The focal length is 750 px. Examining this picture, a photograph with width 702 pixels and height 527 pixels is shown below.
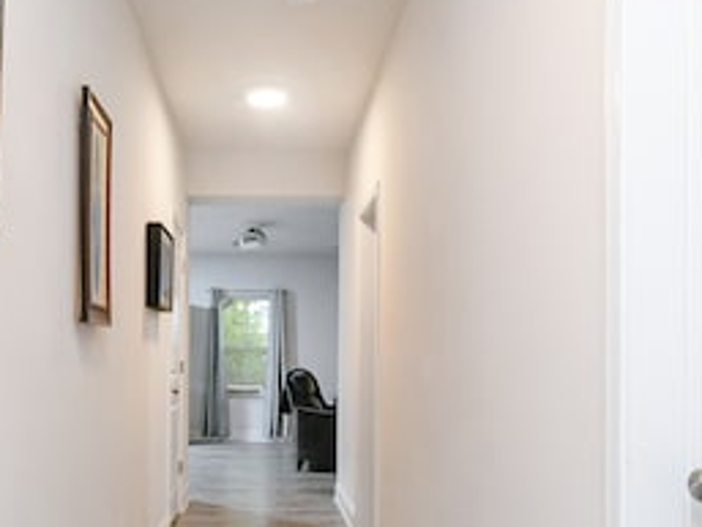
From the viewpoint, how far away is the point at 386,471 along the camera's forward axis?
139 inches

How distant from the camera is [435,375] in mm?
2522

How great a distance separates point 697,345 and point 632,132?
345mm

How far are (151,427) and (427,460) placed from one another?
1621mm

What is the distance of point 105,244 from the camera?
244 centimetres

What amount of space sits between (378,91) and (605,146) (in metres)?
2.74

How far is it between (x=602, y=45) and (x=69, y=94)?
148cm

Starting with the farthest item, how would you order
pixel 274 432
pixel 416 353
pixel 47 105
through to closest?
pixel 274 432 → pixel 416 353 → pixel 47 105

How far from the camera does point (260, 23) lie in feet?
11.3

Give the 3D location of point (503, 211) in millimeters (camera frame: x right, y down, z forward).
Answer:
(356, -111, 1888)

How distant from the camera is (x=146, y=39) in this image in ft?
11.6

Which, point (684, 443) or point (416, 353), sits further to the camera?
point (416, 353)

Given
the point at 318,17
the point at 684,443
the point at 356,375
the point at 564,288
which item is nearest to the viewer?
the point at 684,443

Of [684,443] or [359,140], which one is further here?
[359,140]

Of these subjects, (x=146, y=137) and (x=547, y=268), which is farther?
(x=146, y=137)

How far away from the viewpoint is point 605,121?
133 centimetres

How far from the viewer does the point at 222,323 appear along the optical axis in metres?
9.93

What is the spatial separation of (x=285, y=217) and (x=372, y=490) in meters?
3.85

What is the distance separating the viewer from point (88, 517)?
7.41 feet

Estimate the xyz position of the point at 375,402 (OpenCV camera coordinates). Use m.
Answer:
(0.12, 0.75, 3.96)

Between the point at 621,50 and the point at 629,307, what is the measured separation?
402 millimetres

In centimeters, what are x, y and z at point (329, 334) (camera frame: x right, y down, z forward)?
(-32, 98, 1002)

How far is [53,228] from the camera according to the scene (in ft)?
6.49
